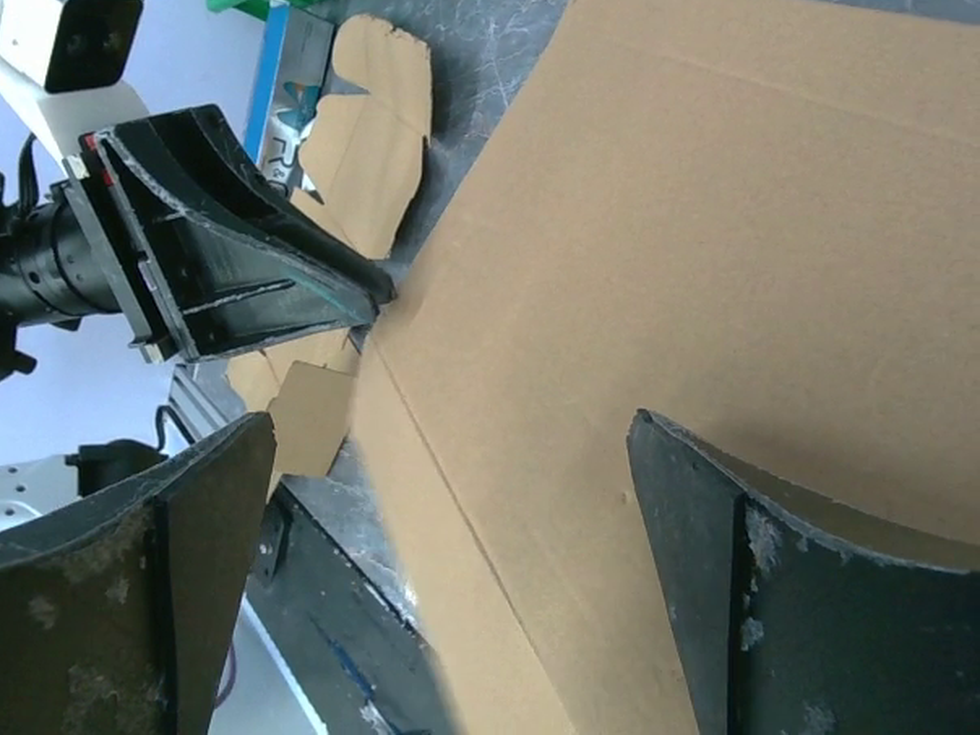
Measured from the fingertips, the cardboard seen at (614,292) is 7.4 cm away.
